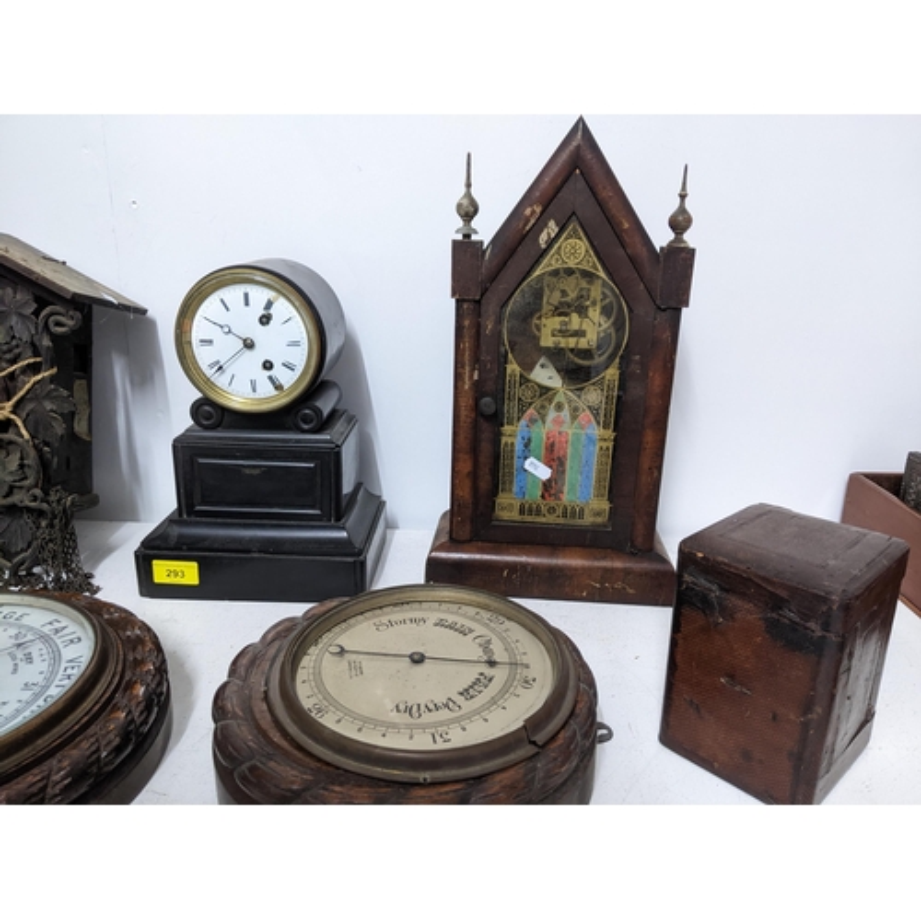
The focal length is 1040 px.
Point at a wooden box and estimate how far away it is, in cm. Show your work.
Pixel: (778, 649)
Endpoints: (748, 792), (807, 516)
Apparent size = √((807 − 748)² + (792 − 516)²) = 282 px
Real size ≈ 21.3 cm
Distance = focal length × real size ÷ apparent size = 1040 × 21.3 ÷ 282 = 78.6 cm
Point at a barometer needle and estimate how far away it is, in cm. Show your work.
Pixel: (415, 656)
Endpoints: (326, 649), (527, 665)
Apparent size = √((527 − 326)² + (665 − 649)²) = 202 px
Real size ≈ 16.1 cm
Distance = focal length × real size ÷ apparent size = 1040 × 16.1 ÷ 202 = 82.9 cm
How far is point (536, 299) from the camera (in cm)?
103.9
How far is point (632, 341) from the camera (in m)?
1.042
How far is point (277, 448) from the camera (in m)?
1.061
